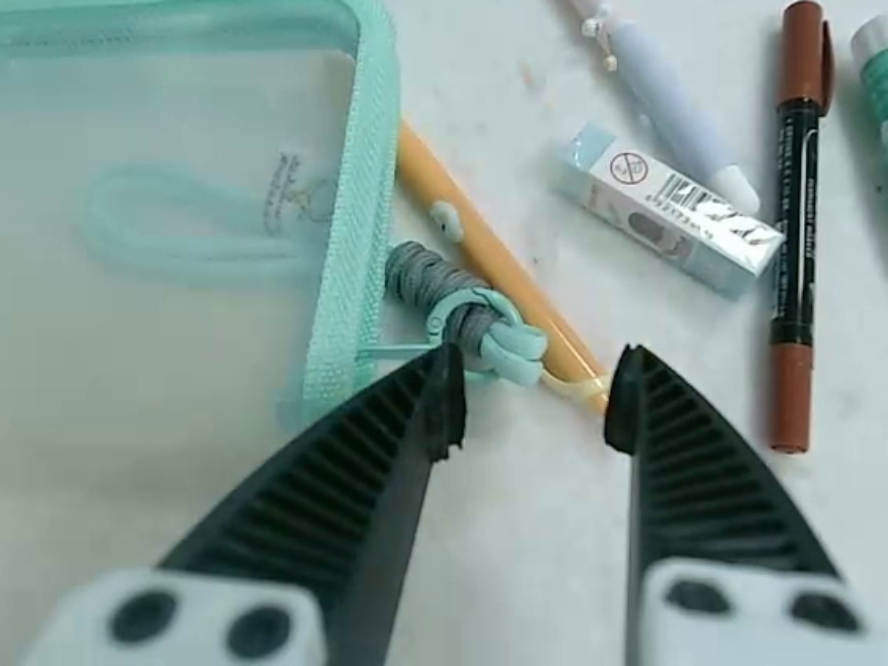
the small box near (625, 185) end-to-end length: 61 mm
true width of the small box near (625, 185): 21 mm
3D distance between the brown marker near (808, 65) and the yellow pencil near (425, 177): 119 mm
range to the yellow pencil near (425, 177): 202 mm
